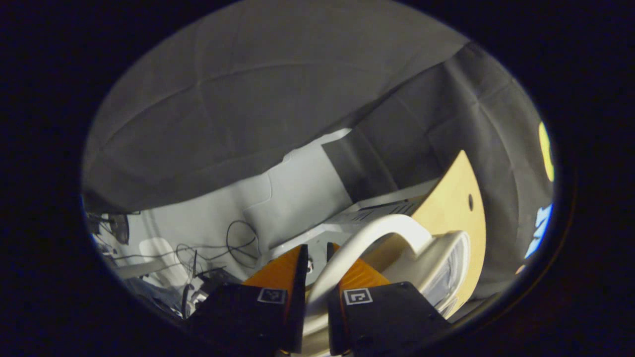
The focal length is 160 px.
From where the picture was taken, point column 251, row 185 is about 39.7 inches away.
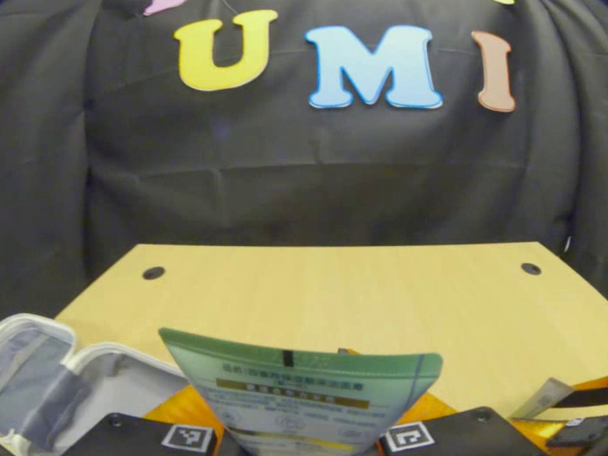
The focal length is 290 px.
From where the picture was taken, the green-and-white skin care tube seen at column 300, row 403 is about 2.4 inches away.
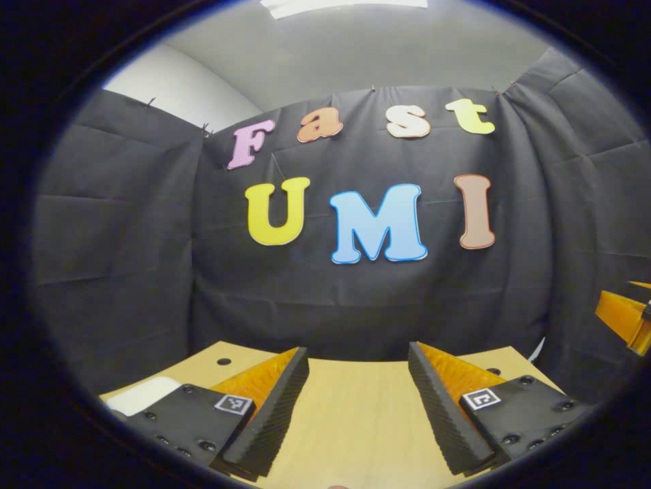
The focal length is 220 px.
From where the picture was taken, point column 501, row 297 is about 28.3 inches away.
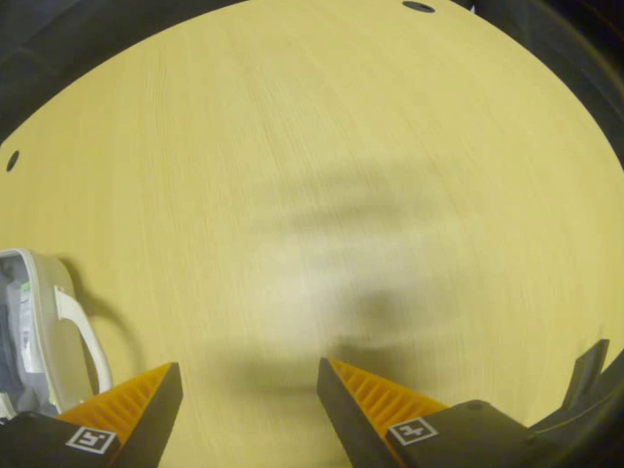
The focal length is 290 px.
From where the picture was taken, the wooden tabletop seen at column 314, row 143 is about 10.1 inches away.
